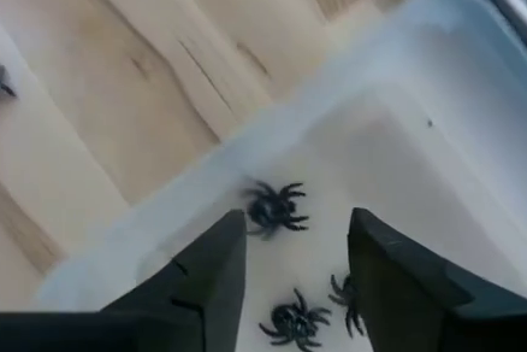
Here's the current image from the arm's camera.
Prompt: How far should I advance the hand so its fingertips are level with the black spider at (292, 320)? (Unit: centimeters) Answer in JSON.
Response: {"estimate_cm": 4.9}

